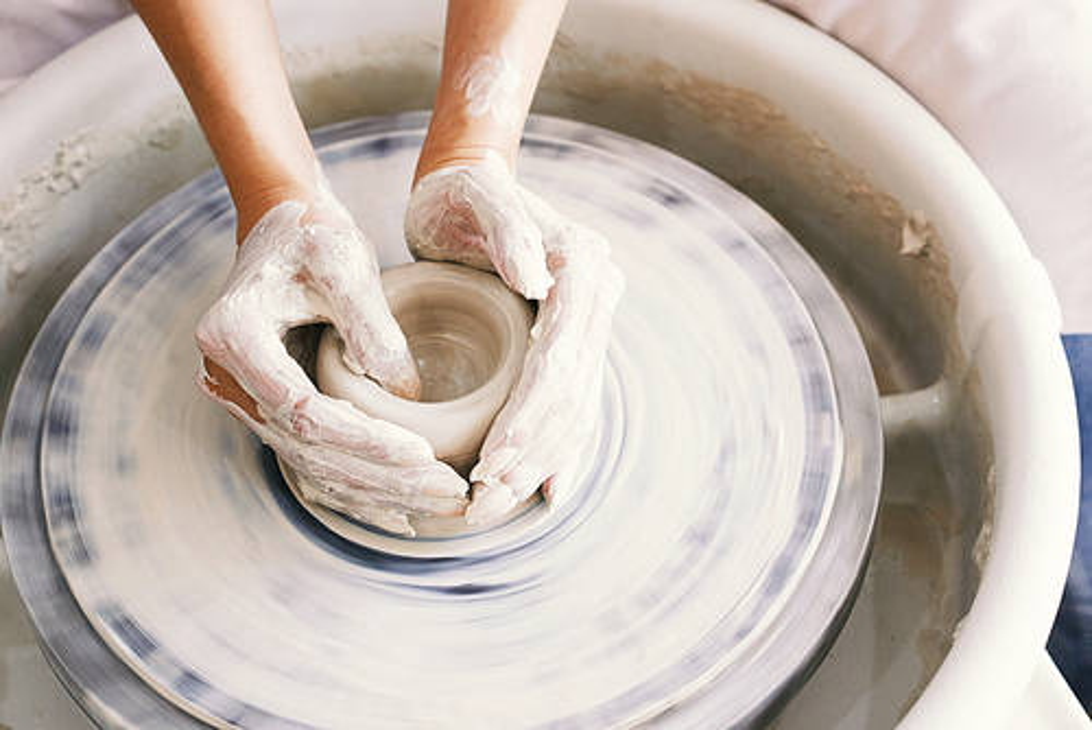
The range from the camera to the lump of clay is 82.7 centimetres.
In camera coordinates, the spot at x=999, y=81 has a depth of 90.0 centimetres.
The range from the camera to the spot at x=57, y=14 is 98.5 centimetres.
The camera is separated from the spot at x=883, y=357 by 97.7 centimetres.
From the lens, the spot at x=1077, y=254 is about 93.0 centimetres away.
